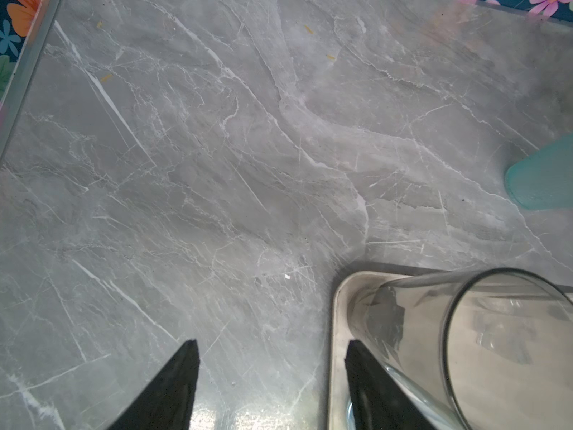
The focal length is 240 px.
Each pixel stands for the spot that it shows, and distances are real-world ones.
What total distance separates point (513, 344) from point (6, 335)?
392 mm

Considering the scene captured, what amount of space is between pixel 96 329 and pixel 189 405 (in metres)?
0.195

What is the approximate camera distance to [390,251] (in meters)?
0.273

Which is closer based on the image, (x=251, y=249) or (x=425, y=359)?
(x=425, y=359)

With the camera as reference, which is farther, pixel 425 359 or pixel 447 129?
pixel 447 129

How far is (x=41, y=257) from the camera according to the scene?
218 mm

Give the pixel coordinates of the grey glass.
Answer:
(502, 335)

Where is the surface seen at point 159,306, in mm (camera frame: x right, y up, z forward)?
(-122, -82, 225)

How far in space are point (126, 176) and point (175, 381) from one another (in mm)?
237

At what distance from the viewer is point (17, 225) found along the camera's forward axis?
220 millimetres

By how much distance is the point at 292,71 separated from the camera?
0.303m

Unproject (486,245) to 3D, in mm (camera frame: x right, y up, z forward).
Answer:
(232, -34, 293)

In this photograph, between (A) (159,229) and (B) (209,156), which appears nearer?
(A) (159,229)

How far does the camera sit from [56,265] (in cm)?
21.8

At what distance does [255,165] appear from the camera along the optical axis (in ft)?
0.885

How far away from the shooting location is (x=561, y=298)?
0.126m

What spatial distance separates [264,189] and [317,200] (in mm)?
60

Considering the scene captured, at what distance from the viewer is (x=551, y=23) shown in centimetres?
38.8
